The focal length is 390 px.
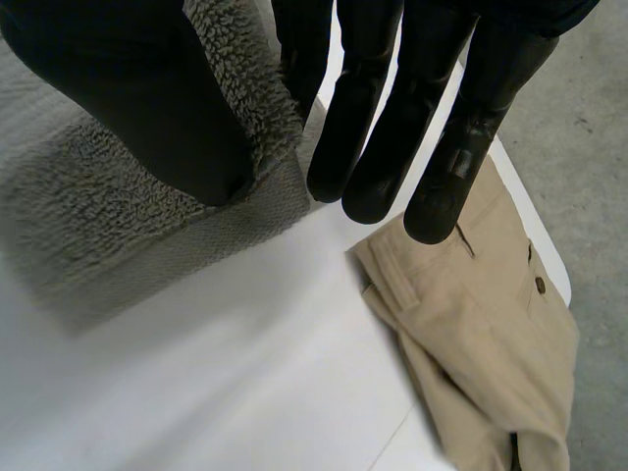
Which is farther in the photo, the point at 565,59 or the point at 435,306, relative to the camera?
the point at 565,59

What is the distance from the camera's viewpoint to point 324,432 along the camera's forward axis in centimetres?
23.7

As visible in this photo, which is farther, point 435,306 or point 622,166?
point 622,166

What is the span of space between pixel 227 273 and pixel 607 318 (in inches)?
25.89

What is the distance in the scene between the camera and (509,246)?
1.049ft

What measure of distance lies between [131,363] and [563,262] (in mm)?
663

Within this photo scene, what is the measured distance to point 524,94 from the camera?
1.886 ft

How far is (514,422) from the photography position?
245mm

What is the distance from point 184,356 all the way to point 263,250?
0.081 meters

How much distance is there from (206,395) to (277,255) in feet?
0.312

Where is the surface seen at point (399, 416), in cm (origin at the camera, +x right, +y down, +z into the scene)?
(6.4, 13.3, 27.8)

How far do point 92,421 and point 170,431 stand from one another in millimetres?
35

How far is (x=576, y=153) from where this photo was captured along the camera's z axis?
0.560 metres

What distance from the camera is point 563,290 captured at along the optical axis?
590mm

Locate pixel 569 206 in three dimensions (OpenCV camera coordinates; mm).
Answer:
(398, -40, 590)

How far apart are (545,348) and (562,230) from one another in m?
0.398

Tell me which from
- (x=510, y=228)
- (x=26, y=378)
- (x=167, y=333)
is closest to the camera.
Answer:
(x=26, y=378)

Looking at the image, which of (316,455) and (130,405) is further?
(316,455)

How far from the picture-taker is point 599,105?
0.524 meters

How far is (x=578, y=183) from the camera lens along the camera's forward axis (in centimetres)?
57.2

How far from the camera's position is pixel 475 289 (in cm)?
26.6

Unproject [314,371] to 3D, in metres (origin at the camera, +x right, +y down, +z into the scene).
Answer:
(0.002, 0.088, 0.246)

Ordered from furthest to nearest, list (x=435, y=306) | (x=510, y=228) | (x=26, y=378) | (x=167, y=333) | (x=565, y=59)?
(x=565, y=59)
(x=510, y=228)
(x=435, y=306)
(x=167, y=333)
(x=26, y=378)
